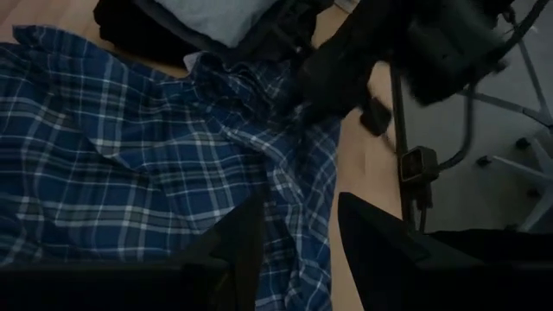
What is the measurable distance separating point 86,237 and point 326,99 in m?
0.287

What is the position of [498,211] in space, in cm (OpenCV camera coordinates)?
(120.5, 29.0, 151.1)

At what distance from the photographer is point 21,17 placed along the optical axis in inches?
14.94

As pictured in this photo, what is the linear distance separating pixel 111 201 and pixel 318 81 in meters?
0.252

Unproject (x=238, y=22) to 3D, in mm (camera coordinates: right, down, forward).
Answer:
(-50, -169, 346)

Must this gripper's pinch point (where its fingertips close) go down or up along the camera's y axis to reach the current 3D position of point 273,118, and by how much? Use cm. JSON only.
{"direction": "up", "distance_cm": 7.2}

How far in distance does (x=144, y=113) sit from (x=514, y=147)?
7.052 ft

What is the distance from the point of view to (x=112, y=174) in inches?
12.29

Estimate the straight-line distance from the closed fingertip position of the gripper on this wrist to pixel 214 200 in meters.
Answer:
0.233

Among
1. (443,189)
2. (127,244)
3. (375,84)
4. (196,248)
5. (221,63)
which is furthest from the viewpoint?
(443,189)

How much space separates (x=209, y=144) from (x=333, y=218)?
0.190m

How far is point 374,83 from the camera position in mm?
497

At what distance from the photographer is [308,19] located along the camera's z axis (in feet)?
1.472

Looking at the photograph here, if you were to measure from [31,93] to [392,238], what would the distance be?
406 mm

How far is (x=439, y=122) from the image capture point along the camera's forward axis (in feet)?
5.403

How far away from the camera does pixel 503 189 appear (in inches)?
62.06

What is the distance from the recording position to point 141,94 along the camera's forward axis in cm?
32.3

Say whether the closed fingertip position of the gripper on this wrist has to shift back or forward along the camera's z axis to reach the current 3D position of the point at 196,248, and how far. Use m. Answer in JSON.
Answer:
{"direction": "back", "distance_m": 0.046}

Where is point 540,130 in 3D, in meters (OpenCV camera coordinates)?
(1.753, -0.182, 1.851)

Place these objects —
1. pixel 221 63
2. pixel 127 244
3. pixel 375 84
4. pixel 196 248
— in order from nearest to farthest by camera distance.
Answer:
pixel 196 248 < pixel 127 244 < pixel 221 63 < pixel 375 84

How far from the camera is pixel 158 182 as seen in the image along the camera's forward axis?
0.321 m

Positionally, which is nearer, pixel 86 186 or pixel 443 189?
pixel 86 186

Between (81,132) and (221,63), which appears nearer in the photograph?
(81,132)

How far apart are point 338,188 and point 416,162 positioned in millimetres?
117

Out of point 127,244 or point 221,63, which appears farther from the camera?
point 221,63

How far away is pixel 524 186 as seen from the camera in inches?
63.81

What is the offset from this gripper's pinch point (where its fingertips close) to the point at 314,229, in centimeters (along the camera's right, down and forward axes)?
(3.3, 6.4, 21.7)
